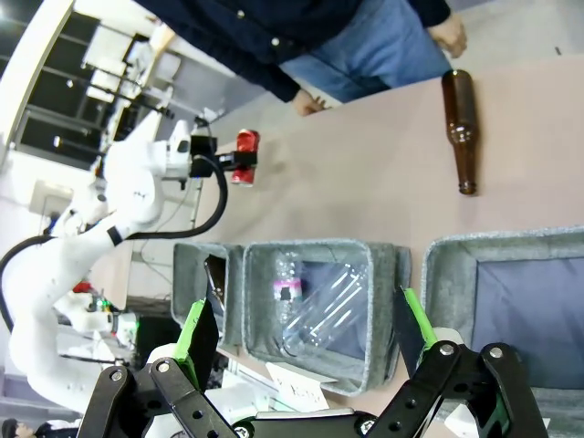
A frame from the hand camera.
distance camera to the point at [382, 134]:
57cm
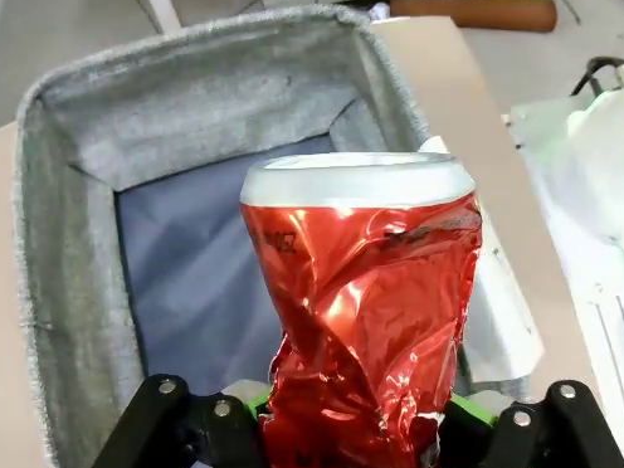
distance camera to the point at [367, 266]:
9cm
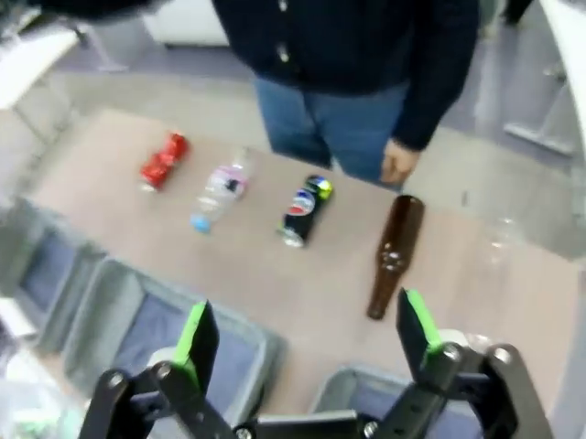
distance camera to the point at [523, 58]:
171cm
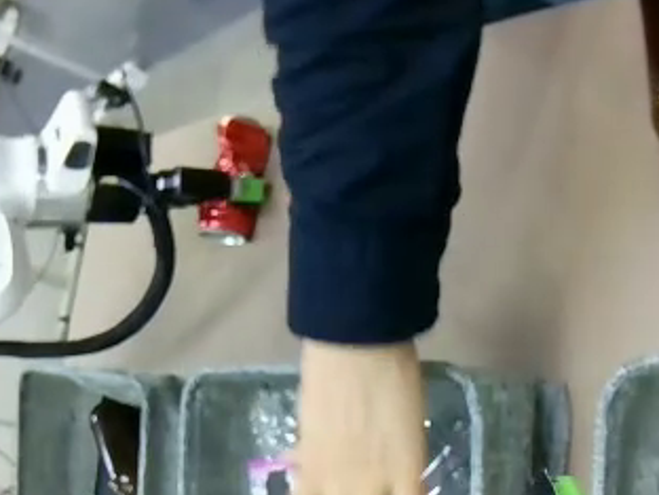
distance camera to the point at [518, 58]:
60cm
